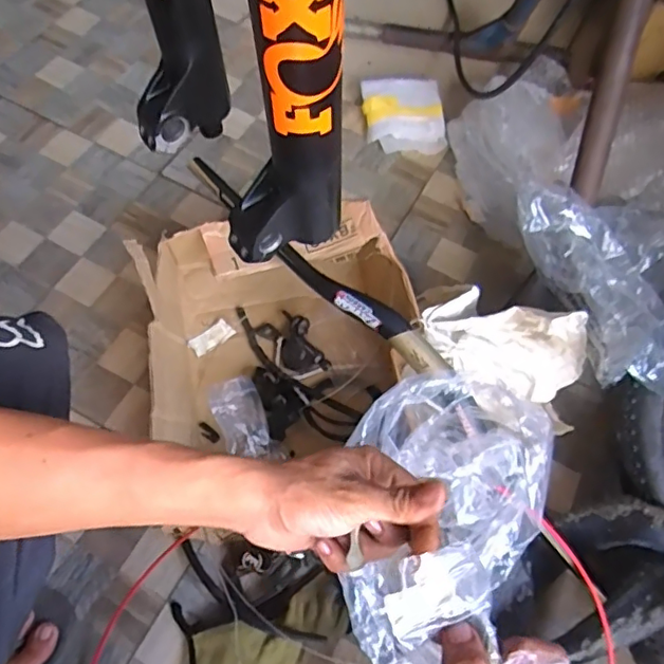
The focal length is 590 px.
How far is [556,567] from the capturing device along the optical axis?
0.735 m

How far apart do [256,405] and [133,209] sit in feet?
1.400

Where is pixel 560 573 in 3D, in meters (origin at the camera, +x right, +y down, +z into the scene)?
(0.289, 0.305, 0.748)

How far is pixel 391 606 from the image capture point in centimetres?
33.2

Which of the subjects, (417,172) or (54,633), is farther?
(417,172)

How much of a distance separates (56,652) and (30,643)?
0.105 ft

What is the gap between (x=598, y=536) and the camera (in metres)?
0.703

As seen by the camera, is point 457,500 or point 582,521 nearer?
point 457,500

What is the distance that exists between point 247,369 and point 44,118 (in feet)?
2.028

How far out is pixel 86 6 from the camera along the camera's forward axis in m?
1.190

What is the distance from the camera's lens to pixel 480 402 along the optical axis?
1.867ft

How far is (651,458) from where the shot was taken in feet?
2.285

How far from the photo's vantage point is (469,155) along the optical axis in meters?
1.015

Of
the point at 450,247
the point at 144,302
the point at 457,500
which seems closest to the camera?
the point at 457,500

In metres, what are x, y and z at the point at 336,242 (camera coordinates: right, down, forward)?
(0.006, -0.118, 0.781)

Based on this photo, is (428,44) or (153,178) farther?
(428,44)

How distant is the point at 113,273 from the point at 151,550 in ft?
1.358

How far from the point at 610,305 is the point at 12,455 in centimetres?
66.7

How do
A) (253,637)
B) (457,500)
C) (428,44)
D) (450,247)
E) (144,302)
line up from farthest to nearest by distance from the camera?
(428,44) > (450,247) > (144,302) > (253,637) > (457,500)

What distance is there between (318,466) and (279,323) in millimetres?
479

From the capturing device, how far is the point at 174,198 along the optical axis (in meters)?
0.987

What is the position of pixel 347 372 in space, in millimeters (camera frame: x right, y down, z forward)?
(21, 56, 809)

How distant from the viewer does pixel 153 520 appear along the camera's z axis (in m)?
0.381
